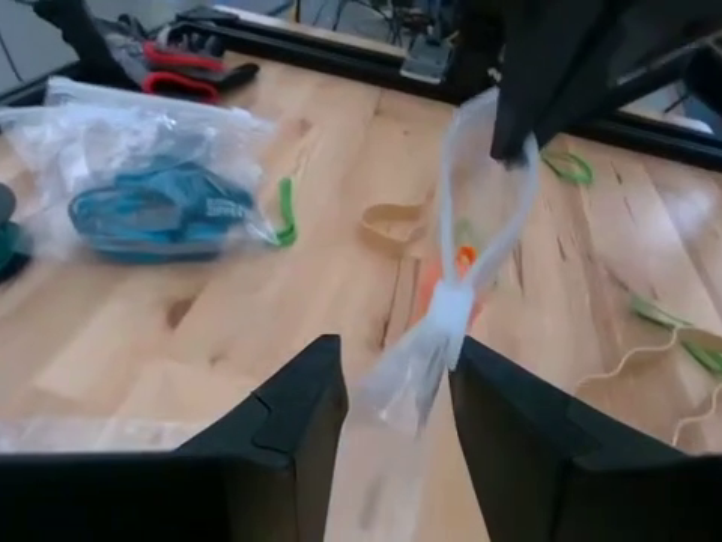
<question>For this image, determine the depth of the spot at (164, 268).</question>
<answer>approx. 12.2 in</answer>
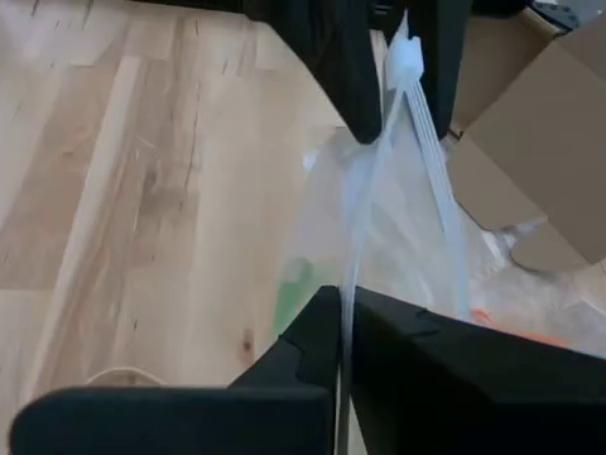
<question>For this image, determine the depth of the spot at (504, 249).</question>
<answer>approx. 13.6 in</answer>
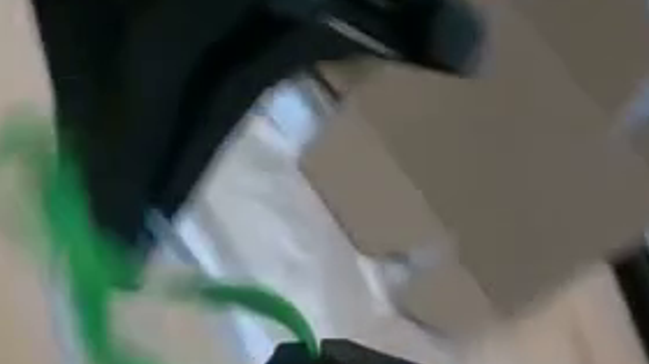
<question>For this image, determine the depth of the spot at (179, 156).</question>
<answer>approx. 6.6 in</answer>
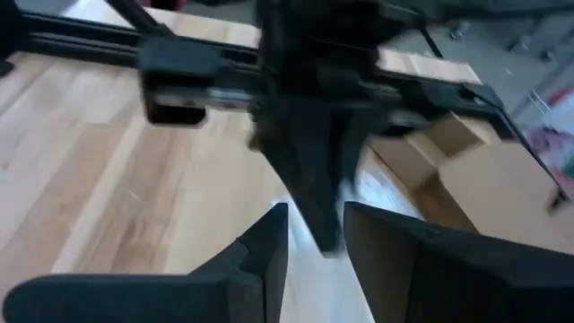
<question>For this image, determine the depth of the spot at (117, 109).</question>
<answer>approx. 14.0 in</answer>
